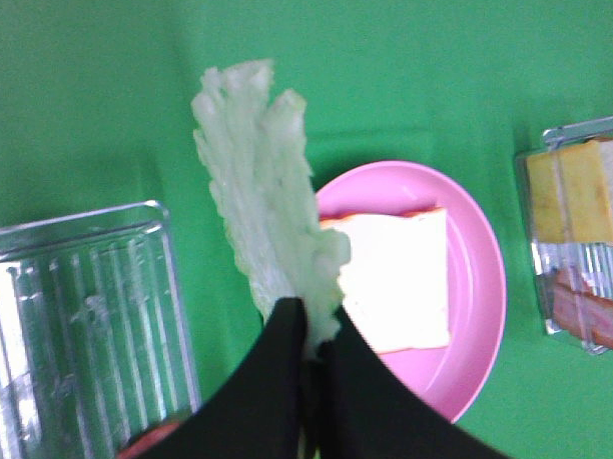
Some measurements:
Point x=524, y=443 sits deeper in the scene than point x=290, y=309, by 356 millimeters.
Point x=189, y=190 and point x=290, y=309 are 241 millimeters apart.
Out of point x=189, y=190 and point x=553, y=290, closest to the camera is point x=189, y=190.
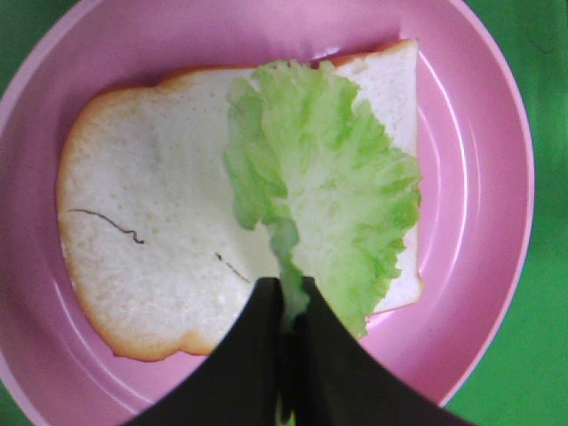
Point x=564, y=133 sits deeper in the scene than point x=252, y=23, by 75 millimeters.
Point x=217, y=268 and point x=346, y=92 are 77 millimeters apart.
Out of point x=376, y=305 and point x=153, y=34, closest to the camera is point x=153, y=34.
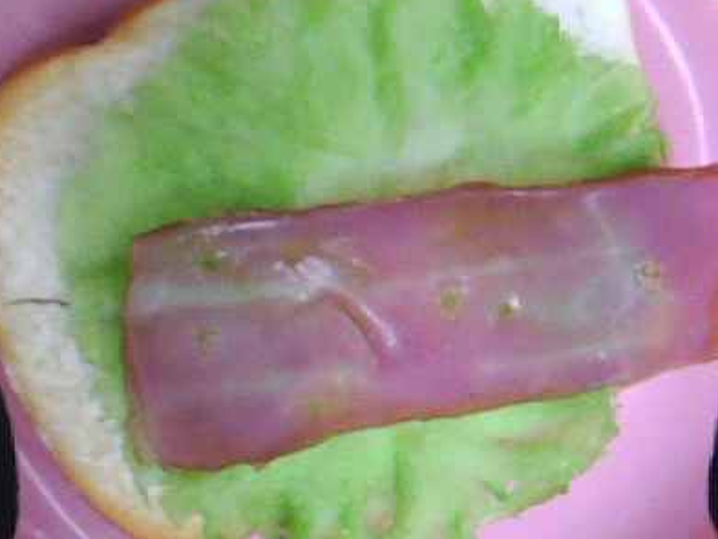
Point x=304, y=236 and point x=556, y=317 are 51 millimeters apart.
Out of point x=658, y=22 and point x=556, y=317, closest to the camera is point x=556, y=317.
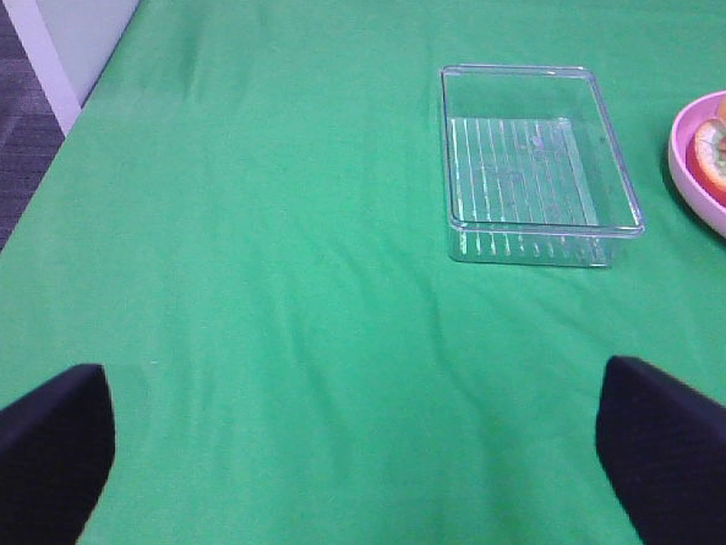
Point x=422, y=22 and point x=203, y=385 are 476 millimeters apart.
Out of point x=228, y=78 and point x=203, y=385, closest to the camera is point x=203, y=385.
